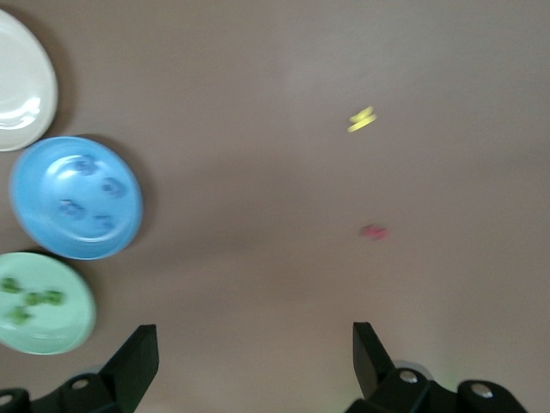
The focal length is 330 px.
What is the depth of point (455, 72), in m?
0.476
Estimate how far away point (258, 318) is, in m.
0.597
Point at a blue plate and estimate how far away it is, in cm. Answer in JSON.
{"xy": [51, 172], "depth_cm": 52.4}
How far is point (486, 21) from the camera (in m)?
0.457
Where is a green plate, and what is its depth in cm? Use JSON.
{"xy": [60, 330], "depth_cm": 59.2}
